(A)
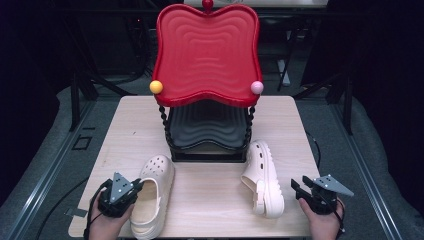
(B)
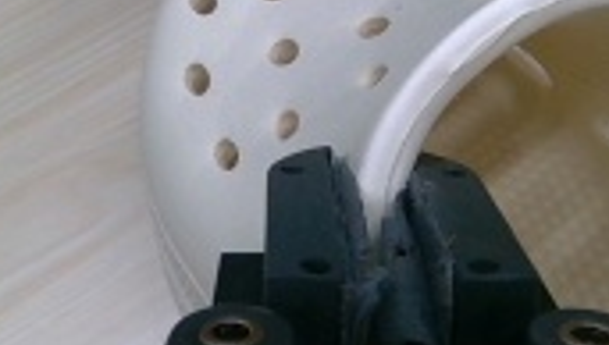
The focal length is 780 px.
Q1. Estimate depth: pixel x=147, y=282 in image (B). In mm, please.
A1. 219mm

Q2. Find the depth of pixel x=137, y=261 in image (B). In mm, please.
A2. 224mm

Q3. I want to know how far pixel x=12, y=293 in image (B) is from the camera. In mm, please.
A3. 227mm

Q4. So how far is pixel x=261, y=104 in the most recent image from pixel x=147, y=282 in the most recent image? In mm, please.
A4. 84mm

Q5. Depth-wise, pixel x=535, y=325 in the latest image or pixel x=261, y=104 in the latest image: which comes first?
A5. Pixel x=535, y=325 in the latest image

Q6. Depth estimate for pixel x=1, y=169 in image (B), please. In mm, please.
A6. 256mm

